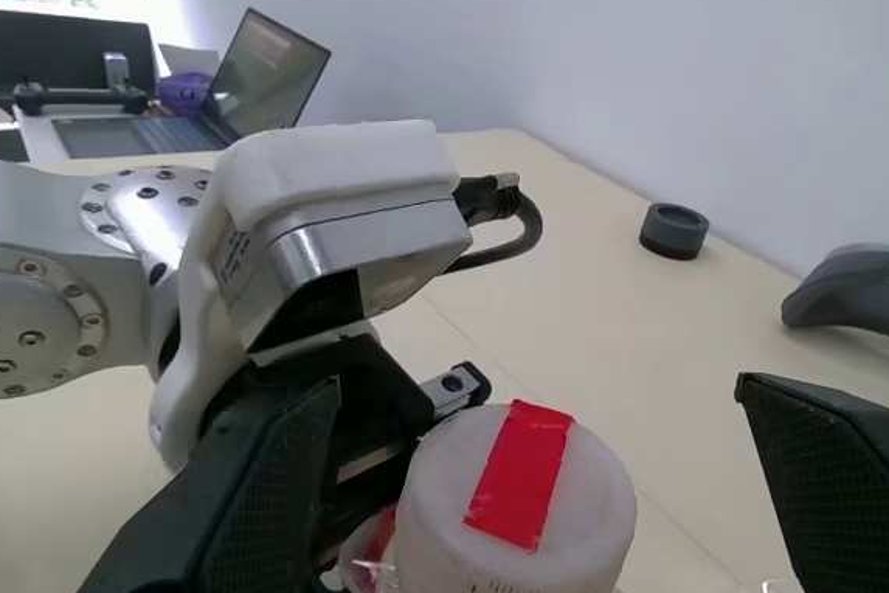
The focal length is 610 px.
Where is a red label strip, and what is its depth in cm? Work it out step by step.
Position in the image: (511, 500)
Endpoints: (488, 463), (554, 485)
Apparent span = sqrt((554 - 488)^2 + (485 - 463)^2) = 70 px
Physical span: about 1.1 cm
Distance from the camera = focal length * physical span / apparent span = 610 * 1.1 / 70 = 9.6 cm
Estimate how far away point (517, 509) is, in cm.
9.3
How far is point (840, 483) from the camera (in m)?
0.08
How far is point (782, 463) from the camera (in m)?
0.09
